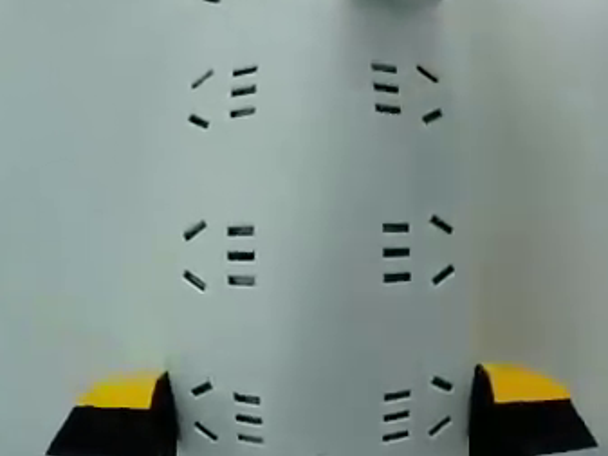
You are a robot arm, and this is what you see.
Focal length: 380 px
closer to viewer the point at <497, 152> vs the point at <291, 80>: the point at <291, 80>
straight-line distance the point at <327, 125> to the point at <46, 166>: 12 centimetres
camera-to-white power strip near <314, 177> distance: 9 centimetres
